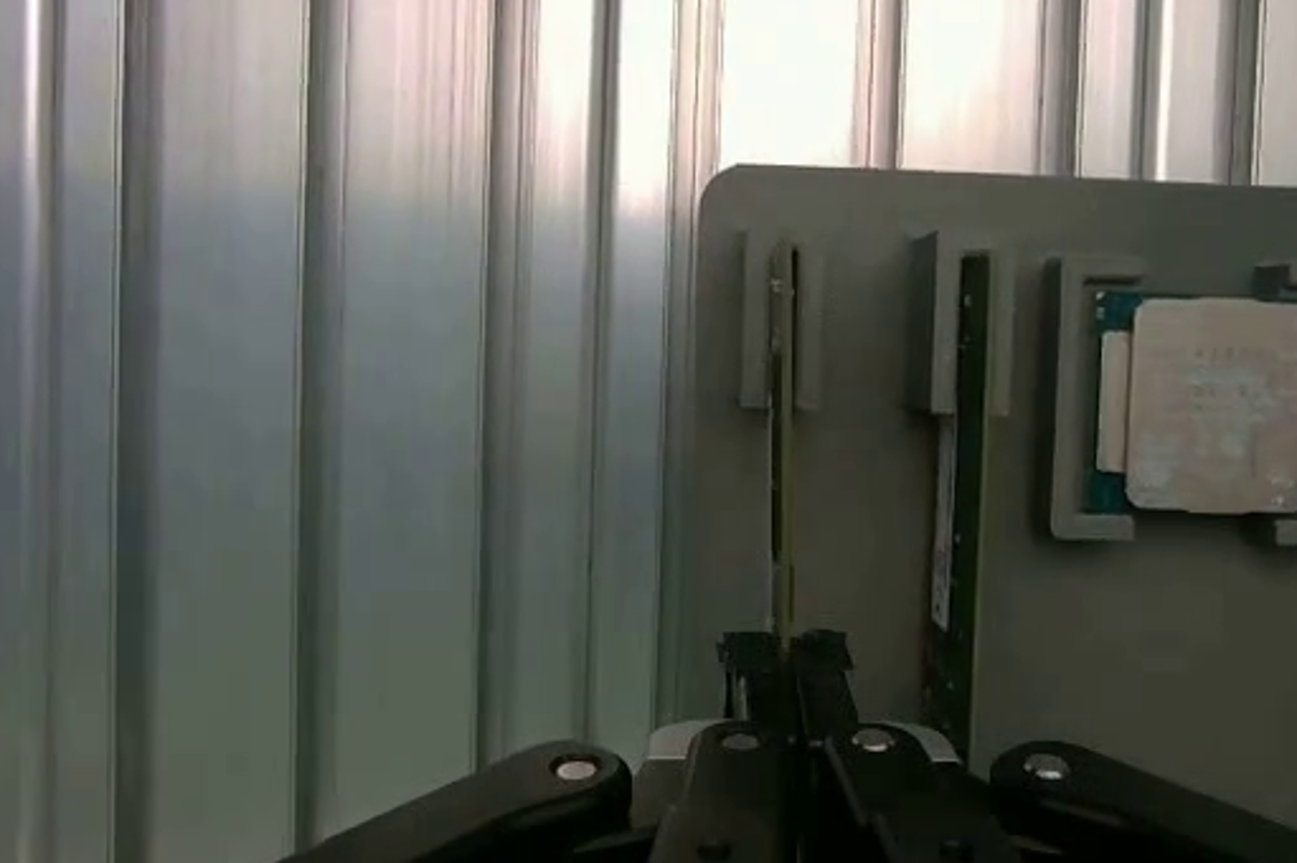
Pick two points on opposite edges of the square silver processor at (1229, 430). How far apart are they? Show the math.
Actual size ≈ 4.3 cm
Edges: (1229, 300), (1229, 513)
Apparent size = 513 − 300 = 213 px
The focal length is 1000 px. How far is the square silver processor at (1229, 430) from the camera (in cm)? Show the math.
Depth = focal length × actual size / apparent size = 1000 × 4.3 / 213 = 20.2 cm
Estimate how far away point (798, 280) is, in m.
0.192
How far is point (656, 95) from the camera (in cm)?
21.7
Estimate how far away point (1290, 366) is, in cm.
20.0
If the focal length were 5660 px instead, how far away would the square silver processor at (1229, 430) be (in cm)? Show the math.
Depth = focal length × actual size / apparent size = 5660 × 4.3 / 213 = 114.3 cm
